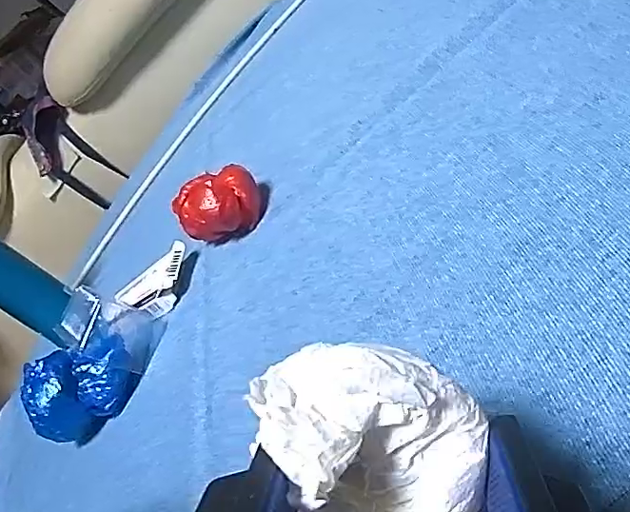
### For this photo, is the counter at (x=521, y=97) or the white crumpled wad at (x=378, y=459) closer to the camera? Answer in a sentence.
From the camera's viewpoint, the closer of the counter at (x=521, y=97) and the white crumpled wad at (x=378, y=459) is the white crumpled wad.

### The spot at pixel (x=23, y=264) is how far from the camera? Answer in a sentence.
Looking through the camera, the spot at pixel (x=23, y=264) is about 573 millimeters away.

### Which has the lower depth value, the spot at pixel (x=63, y=446) or the spot at pixel (x=508, y=122)? Answer in a sentence.
Comparing the spot at pixel (x=63, y=446) and the spot at pixel (x=508, y=122), the smaller distance from the camera belongs to the spot at pixel (x=508, y=122).

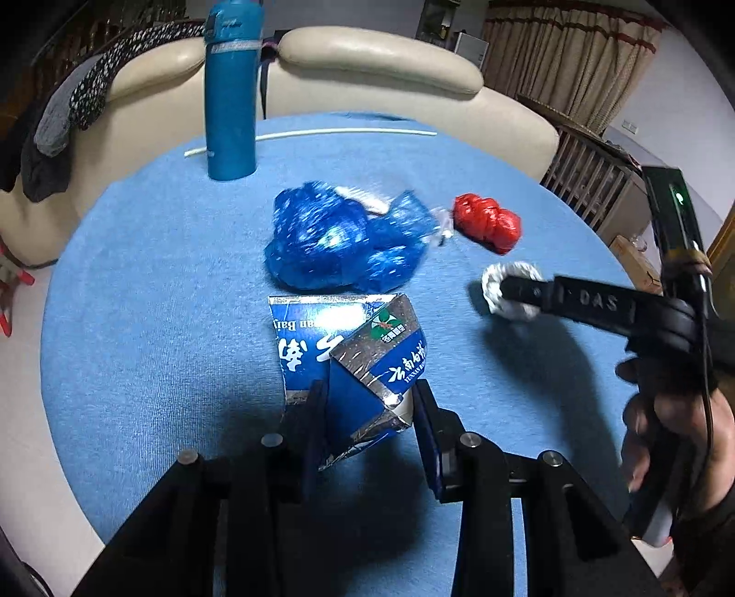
### For this photo, is the spot at pixel (x=377, y=83) or the spot at pixel (x=199, y=288) closer to the camera? Answer in a sentence.
From the camera's viewpoint, the closer of the spot at pixel (x=377, y=83) and the spot at pixel (x=199, y=288) is the spot at pixel (x=199, y=288).

### The thin white rod at (x=321, y=131) is how far from the camera? Answer in a sentence.
Looking through the camera, the thin white rod at (x=321, y=131) is about 434 millimeters away.

